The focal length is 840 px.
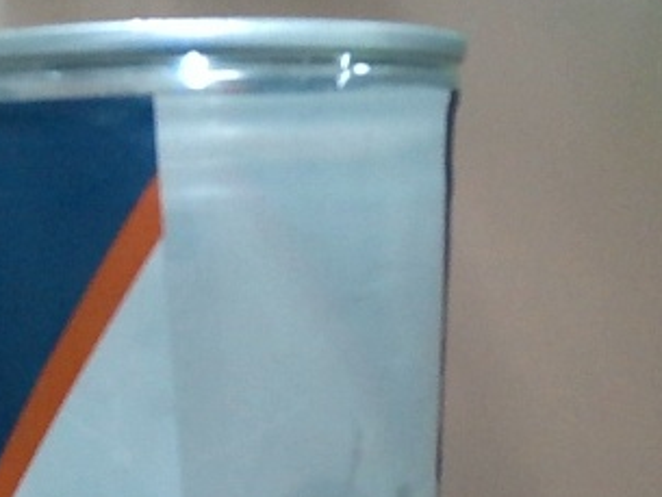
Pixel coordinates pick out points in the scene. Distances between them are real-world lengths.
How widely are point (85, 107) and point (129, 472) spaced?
0.130 ft

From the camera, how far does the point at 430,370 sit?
0.350ft

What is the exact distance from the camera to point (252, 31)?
0.084 meters

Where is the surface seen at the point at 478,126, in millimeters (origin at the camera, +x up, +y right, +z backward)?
(62, 76, -452)

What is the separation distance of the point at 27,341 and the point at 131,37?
0.035 metres

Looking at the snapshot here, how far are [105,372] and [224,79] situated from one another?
0.110ft

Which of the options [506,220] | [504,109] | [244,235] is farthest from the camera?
[504,109]

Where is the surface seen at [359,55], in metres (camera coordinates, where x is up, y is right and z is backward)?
(0.020, 0.003, -0.089)

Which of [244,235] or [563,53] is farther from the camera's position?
[563,53]

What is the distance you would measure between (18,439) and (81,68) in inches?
1.66

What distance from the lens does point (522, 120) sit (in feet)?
1.507

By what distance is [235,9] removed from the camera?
0.474 m

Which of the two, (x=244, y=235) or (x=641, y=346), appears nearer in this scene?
(x=244, y=235)

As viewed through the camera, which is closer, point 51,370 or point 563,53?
point 51,370

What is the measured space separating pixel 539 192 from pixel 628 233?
47 mm

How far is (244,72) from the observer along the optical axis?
0.276 feet

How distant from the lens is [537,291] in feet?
1.297

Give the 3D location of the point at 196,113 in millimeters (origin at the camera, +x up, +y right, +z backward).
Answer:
(13, -13, -84)

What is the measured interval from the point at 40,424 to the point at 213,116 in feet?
0.130

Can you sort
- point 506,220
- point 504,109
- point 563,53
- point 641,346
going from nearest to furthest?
1. point 641,346
2. point 506,220
3. point 504,109
4. point 563,53

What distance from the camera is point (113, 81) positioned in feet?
0.272

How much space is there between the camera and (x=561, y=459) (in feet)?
1.141

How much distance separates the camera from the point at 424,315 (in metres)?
0.104
